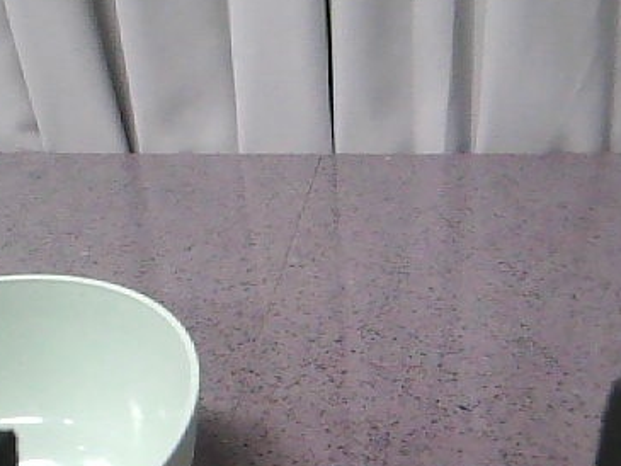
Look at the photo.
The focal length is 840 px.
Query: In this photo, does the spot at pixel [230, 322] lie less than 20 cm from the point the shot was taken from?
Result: no
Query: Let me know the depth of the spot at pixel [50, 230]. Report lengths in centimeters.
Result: ~66.9 cm
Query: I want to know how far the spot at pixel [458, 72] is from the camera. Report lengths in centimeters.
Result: ~72.6 cm
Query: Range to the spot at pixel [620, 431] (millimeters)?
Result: ~107 mm
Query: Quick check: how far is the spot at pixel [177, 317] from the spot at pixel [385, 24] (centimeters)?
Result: ~32.0 cm
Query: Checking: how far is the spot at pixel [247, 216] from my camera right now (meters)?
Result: ~0.673 m
